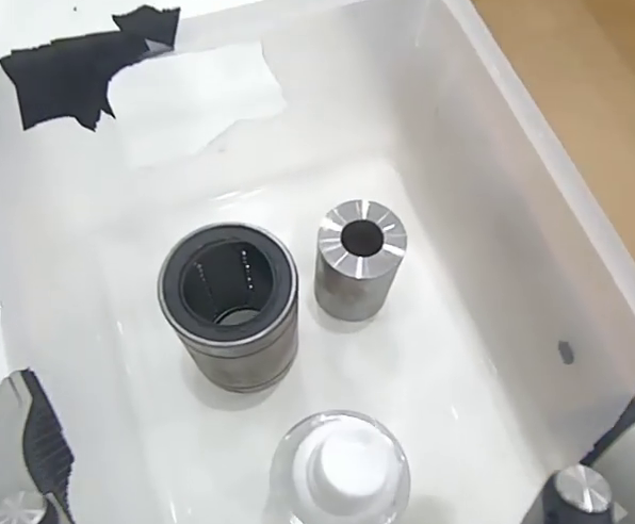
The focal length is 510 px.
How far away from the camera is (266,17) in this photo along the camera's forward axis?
0.701ft

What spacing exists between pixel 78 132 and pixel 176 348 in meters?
0.10

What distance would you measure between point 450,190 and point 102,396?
19.2 centimetres

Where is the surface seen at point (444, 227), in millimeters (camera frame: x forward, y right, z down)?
(268, 64, -18)

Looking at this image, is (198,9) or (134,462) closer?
(134,462)

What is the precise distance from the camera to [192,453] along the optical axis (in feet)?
0.74

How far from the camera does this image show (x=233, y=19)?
0.21 meters

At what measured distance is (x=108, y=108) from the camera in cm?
21.7

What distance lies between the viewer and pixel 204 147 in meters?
0.26

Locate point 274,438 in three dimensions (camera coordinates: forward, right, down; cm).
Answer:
(22.8, -2.2, 8.1)

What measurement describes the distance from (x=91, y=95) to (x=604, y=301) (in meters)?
0.21

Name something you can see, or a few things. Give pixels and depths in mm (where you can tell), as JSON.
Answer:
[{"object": "metal sleeve", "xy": [228, 318]}, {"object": "clear round cap", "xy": [342, 480]}, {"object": "smaller steel cylinder", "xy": [360, 258], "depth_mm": 218}]

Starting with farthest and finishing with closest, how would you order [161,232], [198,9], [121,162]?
1. [198,9]
2. [161,232]
3. [121,162]

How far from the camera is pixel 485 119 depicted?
0.690 ft

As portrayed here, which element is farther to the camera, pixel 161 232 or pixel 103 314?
pixel 161 232

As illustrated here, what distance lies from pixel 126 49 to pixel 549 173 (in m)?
0.16

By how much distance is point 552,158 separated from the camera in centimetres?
18.2

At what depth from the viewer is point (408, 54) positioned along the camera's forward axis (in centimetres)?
25.0
